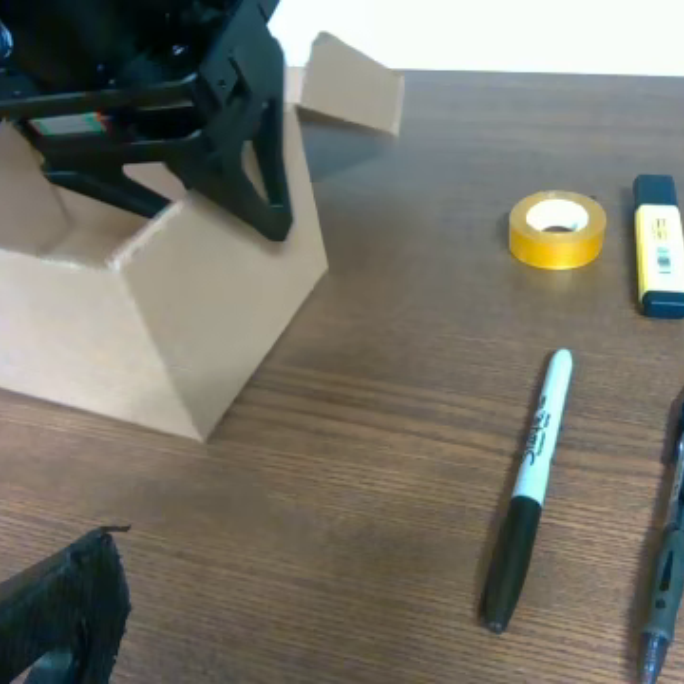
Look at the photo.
[request] Would turning the camera left swing it away from or toward the tape roll?
[reply] away from
[request] Judged from the camera's view, is the sentence 'the tape roll is not on the gripper's left' true or false?
[reply] true
